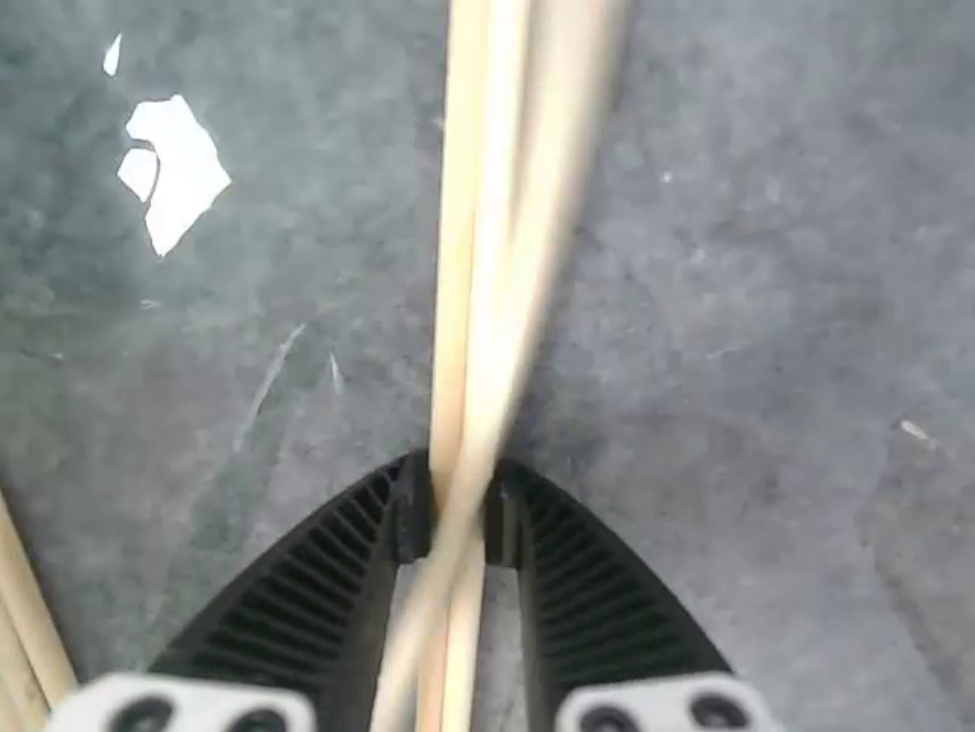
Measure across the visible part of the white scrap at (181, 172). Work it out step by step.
True span ≈ 1.6 cm
Endpoints: (167, 101), (192, 223)
Apparent span = √((192 - 167)² + (223 - 101)²) = 125 px
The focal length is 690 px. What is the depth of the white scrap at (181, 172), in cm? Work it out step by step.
Depth = focal length × true span / apparent span = 690 × 1.6 / 125 = 8.8 cm
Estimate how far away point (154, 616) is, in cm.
12.6
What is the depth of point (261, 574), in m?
0.093
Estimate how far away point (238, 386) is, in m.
0.109
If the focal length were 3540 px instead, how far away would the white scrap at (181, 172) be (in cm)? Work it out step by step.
Depth = focal length × true span / apparent span = 3540 × 1.6 / 125 = 45.3 cm
